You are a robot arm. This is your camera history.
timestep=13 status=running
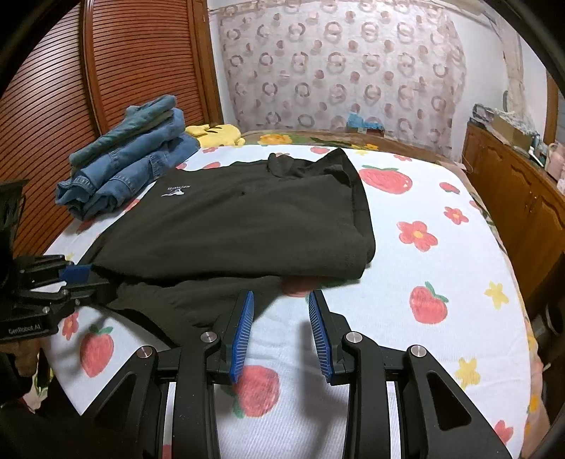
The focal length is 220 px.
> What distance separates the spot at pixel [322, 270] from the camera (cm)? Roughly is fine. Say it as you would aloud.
Seventeen centimetres
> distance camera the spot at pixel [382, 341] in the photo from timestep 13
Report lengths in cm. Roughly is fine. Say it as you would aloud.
Thirteen centimetres
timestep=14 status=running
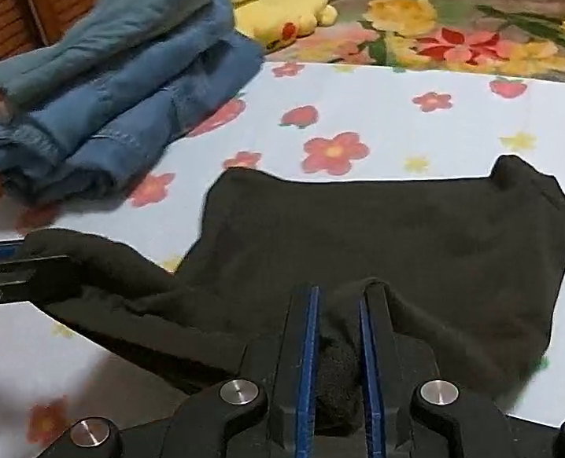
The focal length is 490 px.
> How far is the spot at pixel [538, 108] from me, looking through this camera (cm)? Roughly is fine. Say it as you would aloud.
Thirty-five centimetres
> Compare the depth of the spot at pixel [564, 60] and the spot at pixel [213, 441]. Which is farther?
The spot at pixel [564, 60]
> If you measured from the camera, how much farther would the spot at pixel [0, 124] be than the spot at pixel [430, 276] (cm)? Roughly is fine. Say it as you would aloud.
Thirteen centimetres
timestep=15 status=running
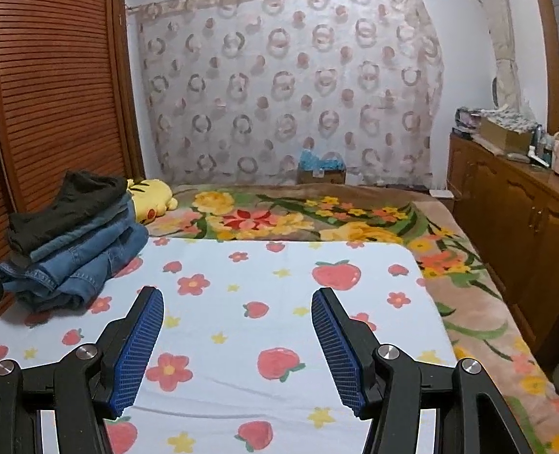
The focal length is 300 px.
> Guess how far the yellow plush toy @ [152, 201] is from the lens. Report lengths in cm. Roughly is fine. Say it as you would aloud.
One hundred eighteen centimetres
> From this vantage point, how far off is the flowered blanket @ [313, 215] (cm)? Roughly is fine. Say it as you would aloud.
One hundred twenty-eight centimetres
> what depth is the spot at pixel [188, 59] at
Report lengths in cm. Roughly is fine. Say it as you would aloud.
One hundred eighty-seven centimetres
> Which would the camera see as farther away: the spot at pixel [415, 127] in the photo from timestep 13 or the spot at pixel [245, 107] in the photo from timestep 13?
The spot at pixel [245, 107] in the photo from timestep 13
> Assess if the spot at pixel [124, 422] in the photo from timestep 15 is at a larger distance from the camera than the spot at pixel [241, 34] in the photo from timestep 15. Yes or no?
No
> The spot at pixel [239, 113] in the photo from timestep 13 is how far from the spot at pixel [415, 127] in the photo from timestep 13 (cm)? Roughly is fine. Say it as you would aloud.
One hundred sixty-nine centimetres
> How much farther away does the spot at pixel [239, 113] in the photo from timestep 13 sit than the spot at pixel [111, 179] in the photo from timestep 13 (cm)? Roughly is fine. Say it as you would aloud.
One hundred sixty-nine centimetres
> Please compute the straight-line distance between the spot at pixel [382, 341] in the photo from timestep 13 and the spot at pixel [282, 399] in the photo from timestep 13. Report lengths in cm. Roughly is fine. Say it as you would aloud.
Eight centimetres
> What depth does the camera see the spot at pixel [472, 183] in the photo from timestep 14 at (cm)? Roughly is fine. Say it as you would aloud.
Twenty-nine centimetres
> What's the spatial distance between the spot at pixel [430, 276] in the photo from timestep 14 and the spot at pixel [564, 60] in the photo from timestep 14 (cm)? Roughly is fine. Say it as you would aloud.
Ninety-four centimetres
